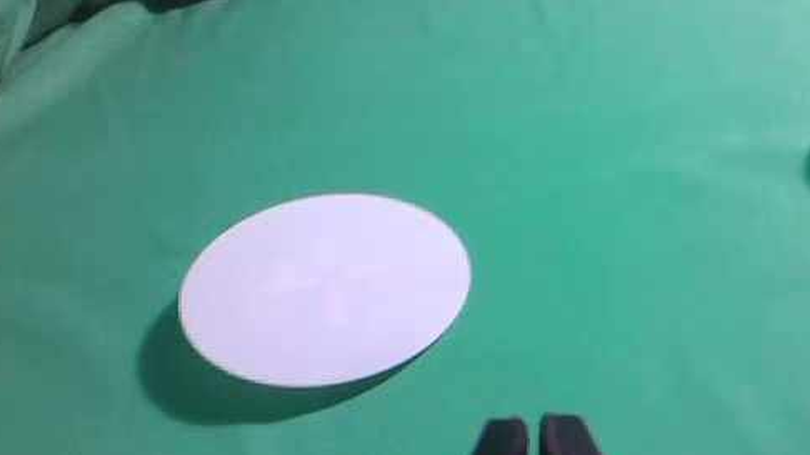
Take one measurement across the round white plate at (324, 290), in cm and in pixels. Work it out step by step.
Actual size ~ 11.9 cm
Edges: (181, 301), (468, 279)
Size in the image = sqrt((468 - 181)**2 + (301 - 279)**2) = 288 px
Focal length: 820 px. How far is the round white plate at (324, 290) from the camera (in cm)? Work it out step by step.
Depth = focal length * actual size / size in the image = 820 * 11.9 / 288 = 33.9 cm
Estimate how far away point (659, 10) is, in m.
0.527
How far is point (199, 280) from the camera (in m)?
0.349
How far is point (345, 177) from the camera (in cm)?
42.6
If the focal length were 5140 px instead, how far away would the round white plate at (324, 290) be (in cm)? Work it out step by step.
Depth = focal length * actual size / size in the image = 5140 * 11.9 / 288 = 212.4 cm
